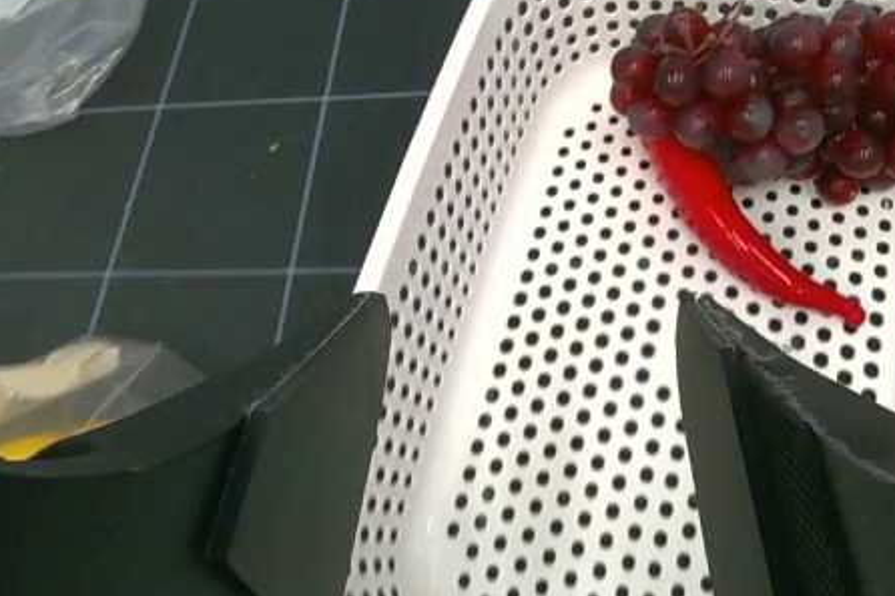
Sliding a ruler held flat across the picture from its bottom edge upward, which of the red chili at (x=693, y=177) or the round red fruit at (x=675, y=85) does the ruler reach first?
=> the red chili
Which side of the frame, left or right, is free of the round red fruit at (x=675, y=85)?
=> left
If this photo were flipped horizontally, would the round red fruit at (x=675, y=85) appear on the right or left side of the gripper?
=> left
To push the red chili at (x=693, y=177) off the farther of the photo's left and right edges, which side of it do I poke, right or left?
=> right
